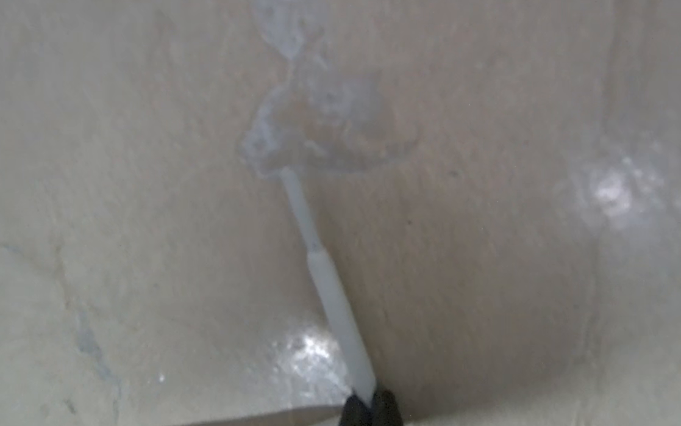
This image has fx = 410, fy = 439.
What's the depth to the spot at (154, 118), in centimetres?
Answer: 8.5cm.
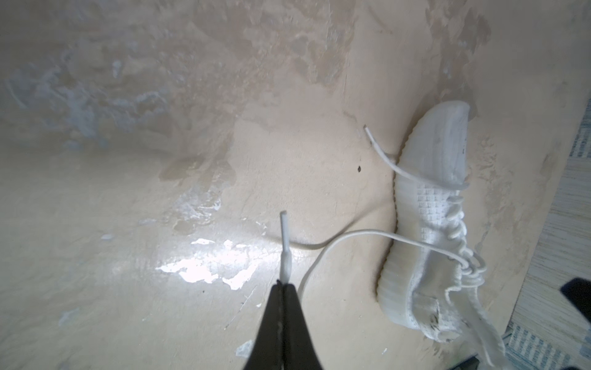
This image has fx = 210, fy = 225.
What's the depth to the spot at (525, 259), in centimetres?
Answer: 48.8cm.
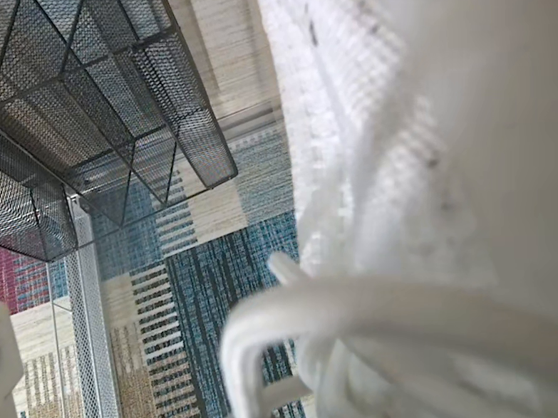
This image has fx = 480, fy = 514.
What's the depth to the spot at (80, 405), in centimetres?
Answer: 71.3cm.
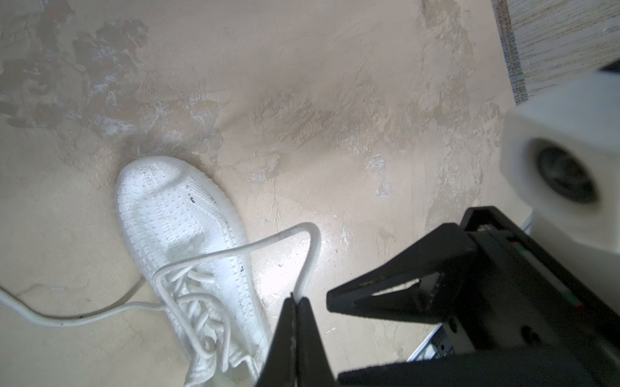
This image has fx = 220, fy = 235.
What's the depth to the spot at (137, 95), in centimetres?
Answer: 19.5cm.
